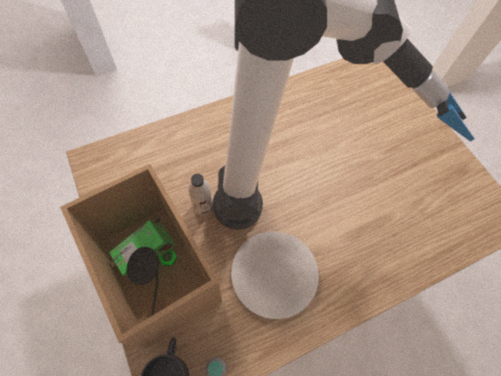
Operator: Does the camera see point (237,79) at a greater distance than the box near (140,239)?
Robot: No.
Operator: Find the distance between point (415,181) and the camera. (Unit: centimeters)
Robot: 104.7 cm.
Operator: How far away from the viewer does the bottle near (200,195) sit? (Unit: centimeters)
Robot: 86.4 cm.
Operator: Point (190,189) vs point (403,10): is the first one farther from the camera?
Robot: No.
